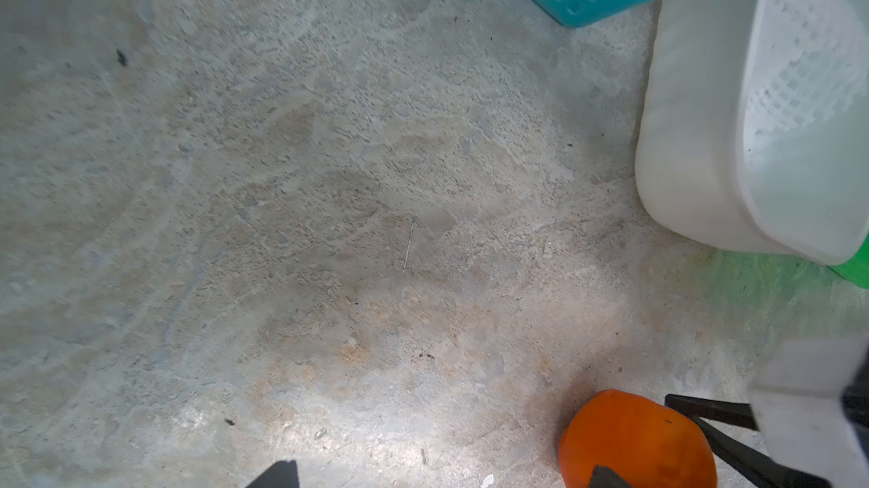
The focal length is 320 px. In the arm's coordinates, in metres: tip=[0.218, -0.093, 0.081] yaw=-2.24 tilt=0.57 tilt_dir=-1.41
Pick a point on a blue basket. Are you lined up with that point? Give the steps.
Blue basket: pixel (577, 5)
Going straight down, the gripper lands at: (390, 388)
Error right in the picture ≈ 0.086 m
Error up in the picture ≈ 0.176 m
Picture right, in the arm's axes = (cos(yaw), sin(yaw)) = (cos(-2.24), sin(-2.24)) = (-0.620, -0.784)
Picture up, in the arm's axes = (-sin(yaw), cos(yaw)) = (0.784, -0.620)
Move = error right × picture right + error up × picture up = 0.086 × (-0.620, -0.784) + 0.176 × (0.784, -0.620) = (0.085, -0.177) m
Target = tip + move = (0.218, -0.093) + (0.085, -0.177) = (0.303, -0.270) m
Length of the move = √(0.085² + (-0.177)²) = 0.196 m
Lined up (within 0.02 m)? 0.196 ≥ 0.02, so no
